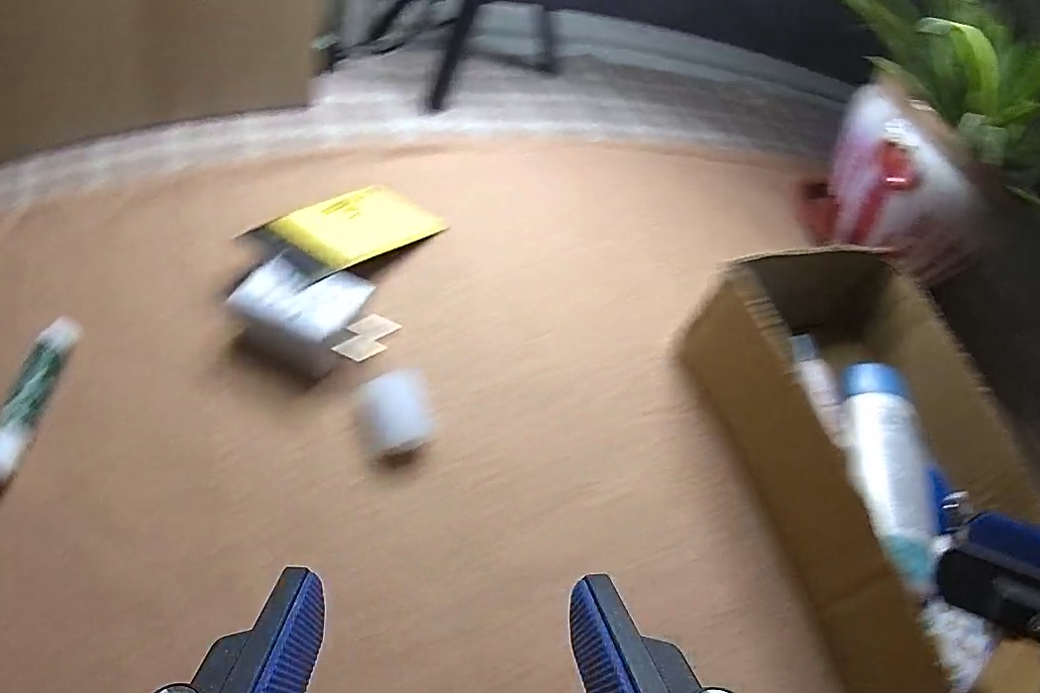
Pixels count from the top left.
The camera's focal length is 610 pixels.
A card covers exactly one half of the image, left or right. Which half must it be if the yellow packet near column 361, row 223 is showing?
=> Right
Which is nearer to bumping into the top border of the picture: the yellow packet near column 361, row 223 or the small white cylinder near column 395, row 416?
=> The yellow packet
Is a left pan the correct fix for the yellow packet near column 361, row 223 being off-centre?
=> Yes
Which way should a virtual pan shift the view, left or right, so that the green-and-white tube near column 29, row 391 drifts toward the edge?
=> Right
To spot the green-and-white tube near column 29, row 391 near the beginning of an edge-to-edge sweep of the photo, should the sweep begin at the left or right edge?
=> Left
